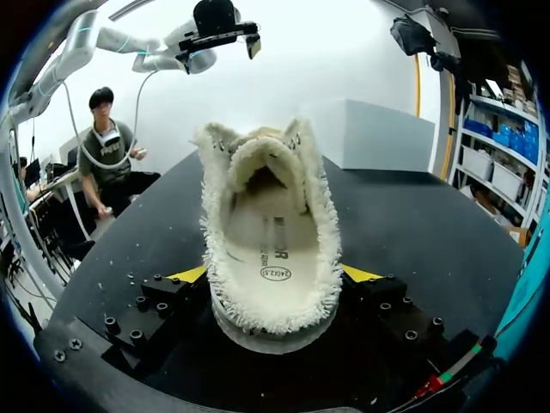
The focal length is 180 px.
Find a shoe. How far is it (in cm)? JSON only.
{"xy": [271, 216], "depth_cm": 14.7}
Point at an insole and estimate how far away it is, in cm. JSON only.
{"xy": [273, 259], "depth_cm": 10.9}
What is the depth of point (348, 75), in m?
1.17
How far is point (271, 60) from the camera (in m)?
1.11
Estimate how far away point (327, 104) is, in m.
0.36
